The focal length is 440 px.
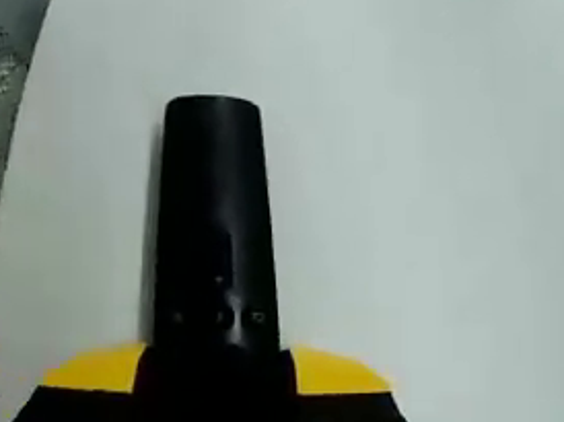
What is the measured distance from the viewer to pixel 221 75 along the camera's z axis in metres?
0.186

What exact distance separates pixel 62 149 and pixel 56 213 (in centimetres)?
2.9

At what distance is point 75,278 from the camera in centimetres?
13.8

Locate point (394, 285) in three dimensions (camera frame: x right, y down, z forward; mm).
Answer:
(41, 27, 152)

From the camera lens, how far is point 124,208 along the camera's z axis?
0.152 metres

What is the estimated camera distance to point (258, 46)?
0.645ft

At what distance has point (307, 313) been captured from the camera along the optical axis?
0.145m

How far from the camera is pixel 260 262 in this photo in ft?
0.417

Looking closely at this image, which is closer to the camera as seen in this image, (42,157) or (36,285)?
(36,285)

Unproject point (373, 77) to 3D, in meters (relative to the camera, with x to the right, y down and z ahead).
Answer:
(0.045, -0.061, 0.196)

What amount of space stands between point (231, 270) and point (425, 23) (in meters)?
0.182

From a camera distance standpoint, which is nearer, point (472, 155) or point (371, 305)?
point (371, 305)

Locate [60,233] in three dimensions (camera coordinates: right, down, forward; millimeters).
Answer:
(-80, 10, 144)

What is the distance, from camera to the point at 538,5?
0.251 meters

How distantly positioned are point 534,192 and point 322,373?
0.138 meters

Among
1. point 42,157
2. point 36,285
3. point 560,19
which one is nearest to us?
point 36,285

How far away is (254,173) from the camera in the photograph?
13.8 centimetres

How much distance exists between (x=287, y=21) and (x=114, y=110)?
3.91 inches

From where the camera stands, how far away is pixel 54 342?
12.7cm

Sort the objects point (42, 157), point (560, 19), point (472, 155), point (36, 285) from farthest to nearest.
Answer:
point (560, 19)
point (472, 155)
point (42, 157)
point (36, 285)

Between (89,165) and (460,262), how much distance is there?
14.9cm

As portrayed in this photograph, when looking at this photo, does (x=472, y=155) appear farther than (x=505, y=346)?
Yes
